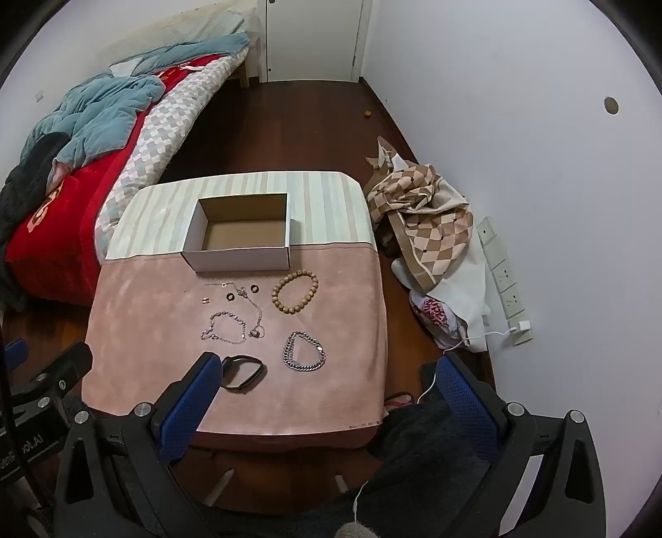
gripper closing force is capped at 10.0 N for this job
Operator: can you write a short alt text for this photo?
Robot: a robot gripper's view of a small table in a bedroom, with jewelry and an open box on it.
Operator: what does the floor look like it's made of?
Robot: dark reddish-brown wood or wood-look boards
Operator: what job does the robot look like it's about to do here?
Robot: probably putting the accessories in the box
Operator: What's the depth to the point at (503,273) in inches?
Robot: 27.8 in
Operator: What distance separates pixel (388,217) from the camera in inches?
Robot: 32.4 in
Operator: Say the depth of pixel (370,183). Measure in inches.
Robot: 39.0 in
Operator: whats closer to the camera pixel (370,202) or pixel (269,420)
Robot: pixel (269,420)
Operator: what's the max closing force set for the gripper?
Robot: 10.0 N
